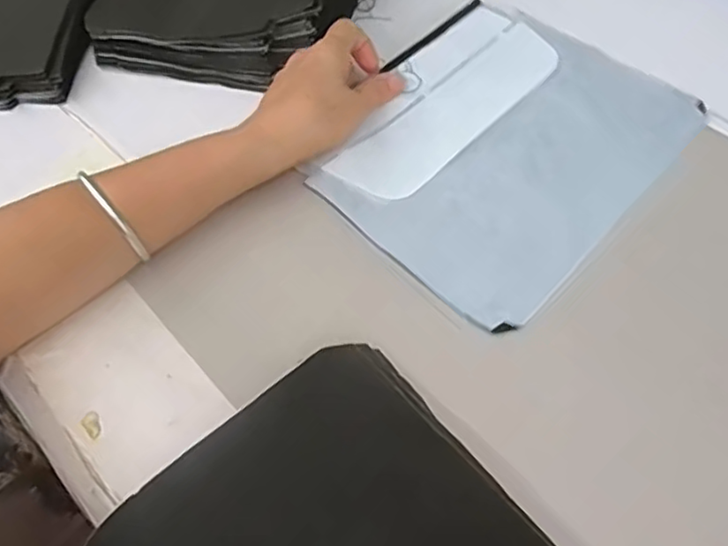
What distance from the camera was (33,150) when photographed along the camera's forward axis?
0.483 m

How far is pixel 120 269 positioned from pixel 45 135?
0.630ft

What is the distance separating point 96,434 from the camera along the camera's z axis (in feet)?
1.082

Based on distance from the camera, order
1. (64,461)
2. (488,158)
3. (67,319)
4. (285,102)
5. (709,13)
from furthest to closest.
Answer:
(709,13)
(488,158)
(285,102)
(67,319)
(64,461)

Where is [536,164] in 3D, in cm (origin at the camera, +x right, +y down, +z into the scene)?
(11.5, -7.3, 43.9)

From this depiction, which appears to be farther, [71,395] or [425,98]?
[425,98]

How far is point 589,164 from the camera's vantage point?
0.440 metres

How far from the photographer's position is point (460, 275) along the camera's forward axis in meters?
0.389

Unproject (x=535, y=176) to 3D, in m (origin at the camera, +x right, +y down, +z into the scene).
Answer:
(0.112, -0.064, 0.434)

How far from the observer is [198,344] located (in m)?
0.357

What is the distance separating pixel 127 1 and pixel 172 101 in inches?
4.08

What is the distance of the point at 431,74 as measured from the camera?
483 millimetres

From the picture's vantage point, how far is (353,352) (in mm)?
352

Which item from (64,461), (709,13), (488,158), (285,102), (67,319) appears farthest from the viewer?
(709,13)

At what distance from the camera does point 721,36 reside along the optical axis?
535 mm

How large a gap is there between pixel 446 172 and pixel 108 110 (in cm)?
27.1

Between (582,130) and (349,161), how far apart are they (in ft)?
0.536

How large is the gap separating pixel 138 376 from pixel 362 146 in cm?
20.5

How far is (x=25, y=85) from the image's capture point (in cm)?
47.9

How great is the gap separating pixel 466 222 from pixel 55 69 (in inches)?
13.03

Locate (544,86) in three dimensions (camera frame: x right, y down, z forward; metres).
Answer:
(0.130, -0.135, 0.473)

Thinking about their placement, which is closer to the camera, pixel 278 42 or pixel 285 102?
pixel 285 102
